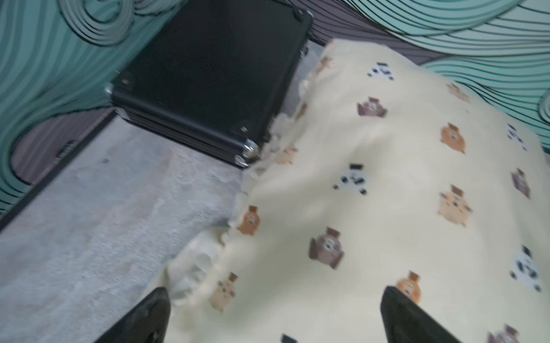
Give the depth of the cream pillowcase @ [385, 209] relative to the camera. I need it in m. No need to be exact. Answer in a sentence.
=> The camera sees the cream pillowcase @ [385, 209] at a depth of 0.18 m.
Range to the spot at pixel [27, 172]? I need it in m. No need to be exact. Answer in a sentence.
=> From where the picture was taken, the spot at pixel [27, 172] is about 0.29 m away.
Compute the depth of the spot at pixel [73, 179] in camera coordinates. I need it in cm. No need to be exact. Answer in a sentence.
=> The spot at pixel [73, 179] sits 27 cm from the camera.
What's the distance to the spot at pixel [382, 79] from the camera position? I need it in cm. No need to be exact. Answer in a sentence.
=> The spot at pixel [382, 79] has a depth from the camera of 25 cm.
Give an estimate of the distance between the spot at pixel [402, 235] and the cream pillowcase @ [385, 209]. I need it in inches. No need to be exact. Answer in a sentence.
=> A string stretched from the spot at pixel [402, 235] to the cream pillowcase @ [385, 209] would measure 1 in.
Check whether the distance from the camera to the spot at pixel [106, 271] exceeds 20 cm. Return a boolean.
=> True
